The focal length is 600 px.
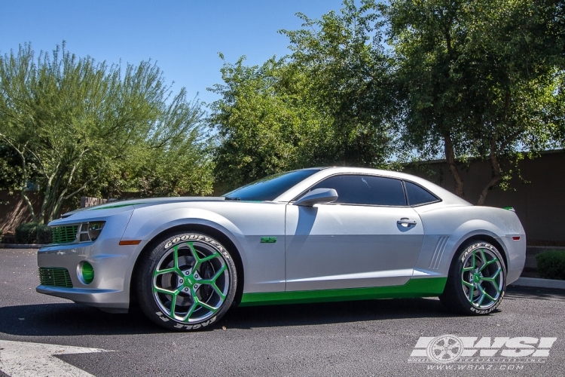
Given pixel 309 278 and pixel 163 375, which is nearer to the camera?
pixel 163 375

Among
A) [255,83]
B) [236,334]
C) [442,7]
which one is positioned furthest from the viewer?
[255,83]

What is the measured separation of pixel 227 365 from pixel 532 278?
7098 mm

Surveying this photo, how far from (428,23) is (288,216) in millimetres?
9803

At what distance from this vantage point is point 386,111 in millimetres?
15156

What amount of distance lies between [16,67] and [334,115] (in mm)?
11436

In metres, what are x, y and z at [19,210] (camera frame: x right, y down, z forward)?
(-11.29, 0.95, 25.78)

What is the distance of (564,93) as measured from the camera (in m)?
14.5

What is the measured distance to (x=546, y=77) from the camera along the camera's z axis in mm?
13836

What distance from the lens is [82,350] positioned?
4.09 m

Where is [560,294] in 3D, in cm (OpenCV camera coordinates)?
(386, 147, 835)

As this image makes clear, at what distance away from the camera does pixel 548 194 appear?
16391mm

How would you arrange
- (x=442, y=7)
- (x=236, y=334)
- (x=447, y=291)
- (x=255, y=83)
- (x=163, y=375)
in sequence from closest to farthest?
(x=163, y=375)
(x=236, y=334)
(x=447, y=291)
(x=442, y=7)
(x=255, y=83)

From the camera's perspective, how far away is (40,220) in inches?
887

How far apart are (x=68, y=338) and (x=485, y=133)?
12.0m

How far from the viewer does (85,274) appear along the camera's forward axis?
15.6ft

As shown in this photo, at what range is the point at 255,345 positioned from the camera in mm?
4445

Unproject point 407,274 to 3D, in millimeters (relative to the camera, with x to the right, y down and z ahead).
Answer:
(1201, 831, 5789)

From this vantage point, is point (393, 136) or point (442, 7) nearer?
point (442, 7)

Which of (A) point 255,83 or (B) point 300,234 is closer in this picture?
(B) point 300,234

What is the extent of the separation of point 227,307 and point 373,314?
1.71 metres

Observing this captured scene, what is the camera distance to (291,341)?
4.60 m

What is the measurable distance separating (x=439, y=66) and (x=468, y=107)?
1131 mm
